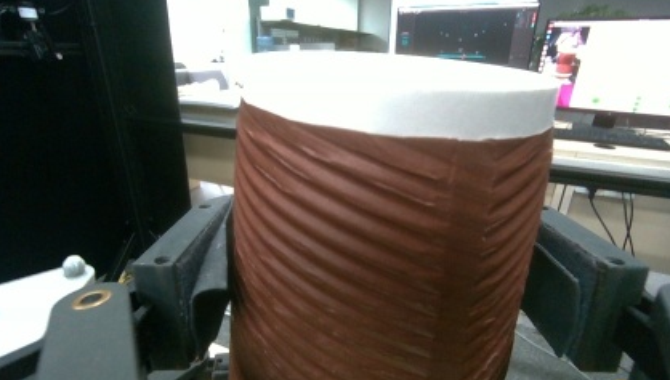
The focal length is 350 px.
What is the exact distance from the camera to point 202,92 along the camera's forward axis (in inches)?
73.54

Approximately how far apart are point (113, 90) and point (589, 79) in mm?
1804

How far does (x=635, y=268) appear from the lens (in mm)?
65

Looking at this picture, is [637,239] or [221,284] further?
[637,239]

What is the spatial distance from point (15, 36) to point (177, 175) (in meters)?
0.603

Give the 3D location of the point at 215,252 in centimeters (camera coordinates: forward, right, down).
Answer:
(7.6, -2.6, 1.4)

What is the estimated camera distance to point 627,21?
1.264 meters

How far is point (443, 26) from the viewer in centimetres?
155.6

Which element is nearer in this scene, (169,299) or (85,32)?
(169,299)

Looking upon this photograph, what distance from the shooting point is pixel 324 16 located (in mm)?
3771

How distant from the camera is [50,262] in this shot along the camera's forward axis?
1225 millimetres

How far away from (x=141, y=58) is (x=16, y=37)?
32.7 centimetres

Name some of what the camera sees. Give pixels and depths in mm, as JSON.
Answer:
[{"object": "top cup", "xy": [391, 214], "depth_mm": 53}]

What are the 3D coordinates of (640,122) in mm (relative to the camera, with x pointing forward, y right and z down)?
(1351, 1189, -262)

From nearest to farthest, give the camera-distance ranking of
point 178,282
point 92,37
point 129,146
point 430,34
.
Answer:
point 178,282
point 92,37
point 129,146
point 430,34

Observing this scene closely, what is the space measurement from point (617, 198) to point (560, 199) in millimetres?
166

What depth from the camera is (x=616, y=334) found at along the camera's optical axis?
68 millimetres

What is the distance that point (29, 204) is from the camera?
1149 mm
